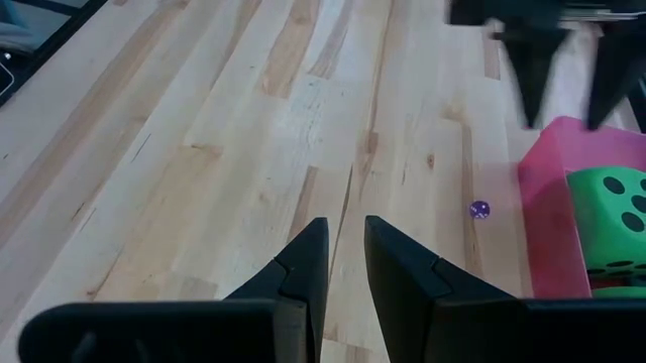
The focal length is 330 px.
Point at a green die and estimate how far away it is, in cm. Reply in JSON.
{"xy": [607, 188], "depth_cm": 26.4}
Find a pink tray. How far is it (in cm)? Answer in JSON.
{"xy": [570, 149], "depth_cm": 34.7}
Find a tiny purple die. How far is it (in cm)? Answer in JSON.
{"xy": [480, 211], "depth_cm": 33.0}
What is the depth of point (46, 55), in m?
0.371
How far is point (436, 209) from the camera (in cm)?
33.0
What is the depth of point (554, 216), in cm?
27.8
